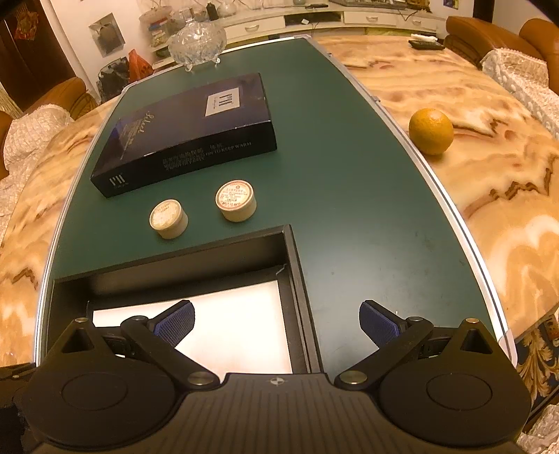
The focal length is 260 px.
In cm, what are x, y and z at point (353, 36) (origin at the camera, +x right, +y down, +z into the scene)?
(24.0, -64.5, 61.5)

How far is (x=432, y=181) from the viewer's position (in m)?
0.274

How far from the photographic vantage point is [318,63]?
476 millimetres

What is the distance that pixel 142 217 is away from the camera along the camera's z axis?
0.318m

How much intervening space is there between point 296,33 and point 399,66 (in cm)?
153.8

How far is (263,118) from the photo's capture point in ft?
0.989

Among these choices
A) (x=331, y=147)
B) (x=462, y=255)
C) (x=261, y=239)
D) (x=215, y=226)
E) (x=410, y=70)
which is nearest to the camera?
(x=261, y=239)

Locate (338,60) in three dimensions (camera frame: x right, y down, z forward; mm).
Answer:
(136, -402, 471)

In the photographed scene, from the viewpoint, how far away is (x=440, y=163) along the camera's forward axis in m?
0.306

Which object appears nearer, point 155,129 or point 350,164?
point 350,164

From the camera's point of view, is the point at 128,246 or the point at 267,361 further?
the point at 128,246

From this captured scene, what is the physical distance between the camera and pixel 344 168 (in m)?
0.305

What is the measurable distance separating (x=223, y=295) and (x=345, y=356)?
0.413 feet

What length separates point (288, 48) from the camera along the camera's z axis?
21.85 inches

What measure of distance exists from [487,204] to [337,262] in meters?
0.235

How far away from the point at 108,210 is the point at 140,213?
77 millimetres

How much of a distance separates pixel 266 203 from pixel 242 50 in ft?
1.931

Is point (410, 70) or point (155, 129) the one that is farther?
point (410, 70)

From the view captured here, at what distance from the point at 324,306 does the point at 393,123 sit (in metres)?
0.290

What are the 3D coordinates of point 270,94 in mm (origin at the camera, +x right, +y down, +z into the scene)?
(-12, -265, 423)

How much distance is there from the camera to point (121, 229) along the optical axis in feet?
1.025

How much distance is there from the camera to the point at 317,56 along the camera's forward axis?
1.649ft

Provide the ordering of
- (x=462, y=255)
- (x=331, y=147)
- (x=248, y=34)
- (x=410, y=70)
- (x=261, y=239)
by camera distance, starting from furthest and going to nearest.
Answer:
(x=248, y=34)
(x=410, y=70)
(x=331, y=147)
(x=462, y=255)
(x=261, y=239)
